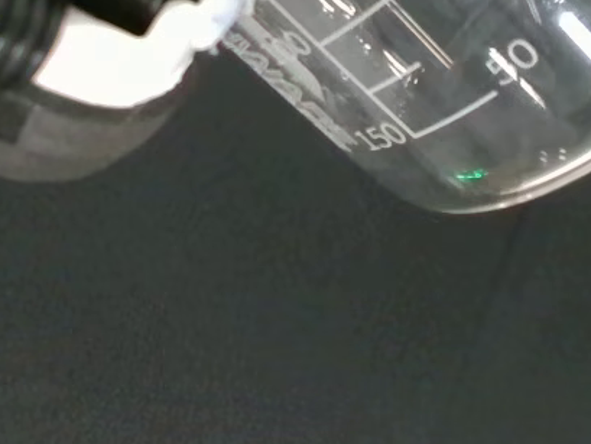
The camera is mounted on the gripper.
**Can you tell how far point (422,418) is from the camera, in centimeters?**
It's about 34.7 cm away.

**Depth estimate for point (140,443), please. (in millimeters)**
Somewhere near 280 mm.

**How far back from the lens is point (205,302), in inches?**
Approximately 11.3 in.

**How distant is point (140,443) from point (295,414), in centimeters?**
Somewhere around 5.8 cm.

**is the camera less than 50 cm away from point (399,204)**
yes

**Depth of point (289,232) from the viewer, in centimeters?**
Roughly 30.3 cm from the viewpoint.

